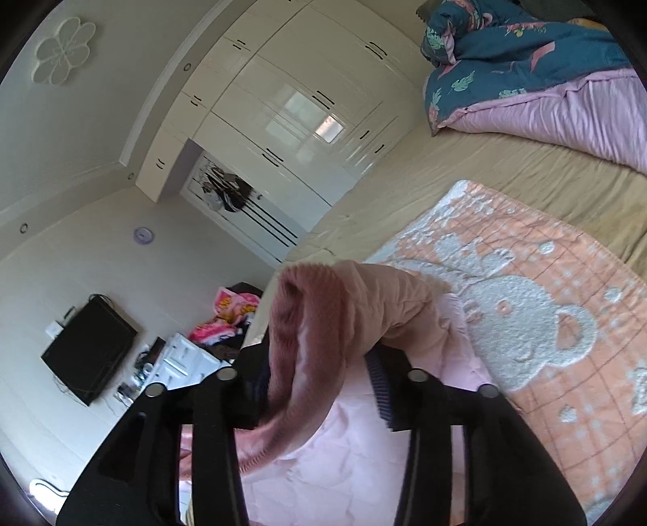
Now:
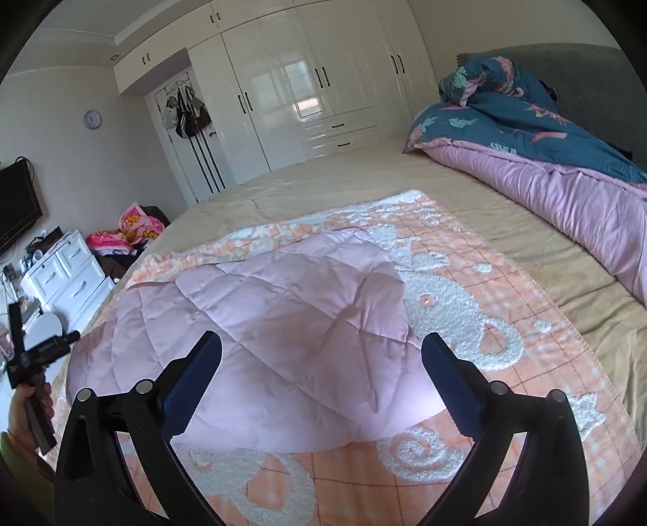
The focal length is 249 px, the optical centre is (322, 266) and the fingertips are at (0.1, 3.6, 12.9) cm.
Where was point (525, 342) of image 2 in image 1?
[598, 322]
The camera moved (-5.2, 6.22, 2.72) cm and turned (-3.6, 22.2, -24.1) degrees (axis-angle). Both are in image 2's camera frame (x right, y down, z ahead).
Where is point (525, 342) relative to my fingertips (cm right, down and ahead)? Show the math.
Same point in image 1: (598, 322)
Lens distortion: too large to triangulate
Estimated depth ≈ 19.6 cm
Right of the camera ≈ 22.5 cm
Down from the camera ≈ 8.4 cm
From the fingertips = (right, down, depth) − fingertips = (22.5, 8.4, 19.6) − (0.1, 3.6, 12.9) = (22.4, 4.8, 6.7) cm
Between the fingers? no
